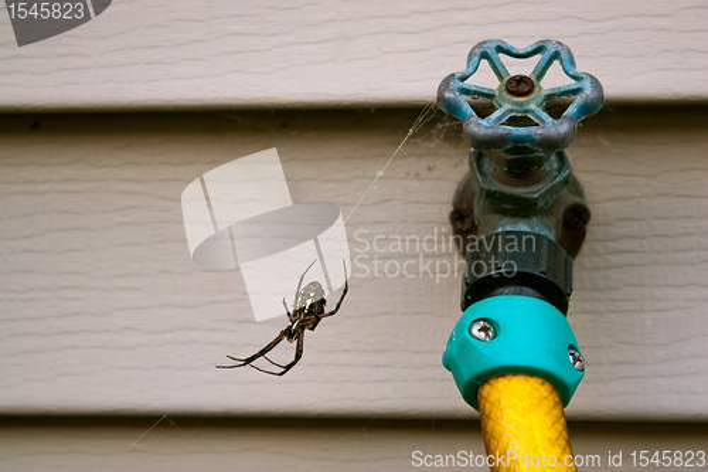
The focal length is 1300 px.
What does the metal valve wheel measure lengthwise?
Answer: Maybe 50 mm.
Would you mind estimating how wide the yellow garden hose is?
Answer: About 24 mm, judging by the image.
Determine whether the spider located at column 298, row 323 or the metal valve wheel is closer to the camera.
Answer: The metal valve wheel, it seems.
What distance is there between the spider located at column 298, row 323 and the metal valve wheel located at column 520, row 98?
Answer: Roughly 132 mm.
